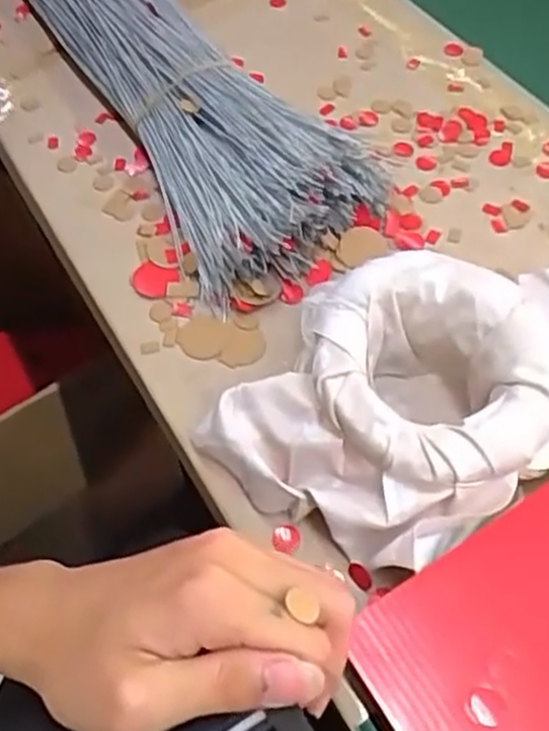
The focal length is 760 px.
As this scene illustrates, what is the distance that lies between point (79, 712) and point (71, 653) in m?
0.019

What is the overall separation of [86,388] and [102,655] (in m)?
0.810

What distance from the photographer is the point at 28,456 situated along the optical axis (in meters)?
0.805

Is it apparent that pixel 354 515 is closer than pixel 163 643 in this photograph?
No

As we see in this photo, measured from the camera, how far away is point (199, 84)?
0.496m

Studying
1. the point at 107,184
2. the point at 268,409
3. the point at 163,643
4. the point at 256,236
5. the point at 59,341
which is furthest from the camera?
the point at 59,341

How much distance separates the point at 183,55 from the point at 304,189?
0.151 m

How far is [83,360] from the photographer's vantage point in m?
1.027

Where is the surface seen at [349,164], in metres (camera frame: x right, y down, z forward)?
(0.046, -0.123, 0.459)

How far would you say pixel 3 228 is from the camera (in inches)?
37.47

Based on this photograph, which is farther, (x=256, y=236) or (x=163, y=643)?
(x=256, y=236)

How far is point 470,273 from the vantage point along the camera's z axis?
378 millimetres

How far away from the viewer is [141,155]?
51.5cm

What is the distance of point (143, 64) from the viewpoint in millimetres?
520

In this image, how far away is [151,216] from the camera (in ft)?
1.595

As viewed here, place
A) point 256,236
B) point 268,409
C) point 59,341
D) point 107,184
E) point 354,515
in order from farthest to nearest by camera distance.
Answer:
point 59,341, point 107,184, point 256,236, point 268,409, point 354,515

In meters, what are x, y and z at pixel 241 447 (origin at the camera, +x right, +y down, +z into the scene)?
(-0.016, 0.039, 0.372)

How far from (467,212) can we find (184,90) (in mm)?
204

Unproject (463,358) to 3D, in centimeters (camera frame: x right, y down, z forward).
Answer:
(9.5, -0.4, 38.5)

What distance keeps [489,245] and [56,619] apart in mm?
334

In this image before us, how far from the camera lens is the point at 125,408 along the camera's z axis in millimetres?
1033

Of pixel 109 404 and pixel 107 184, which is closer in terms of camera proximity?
pixel 107 184
